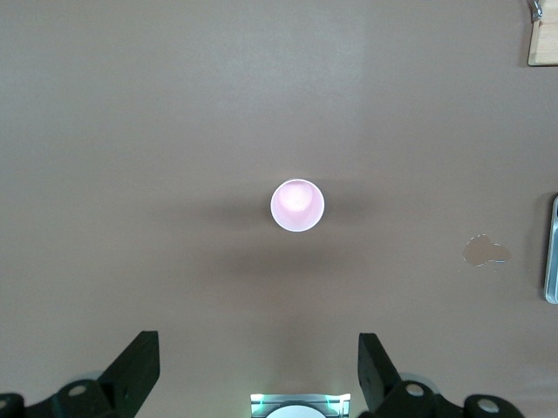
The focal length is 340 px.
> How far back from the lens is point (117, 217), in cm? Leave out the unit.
56.8
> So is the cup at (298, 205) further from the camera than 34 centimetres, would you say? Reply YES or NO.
YES
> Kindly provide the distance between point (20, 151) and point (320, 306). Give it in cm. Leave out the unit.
56.5
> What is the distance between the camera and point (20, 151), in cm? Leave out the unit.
53.8
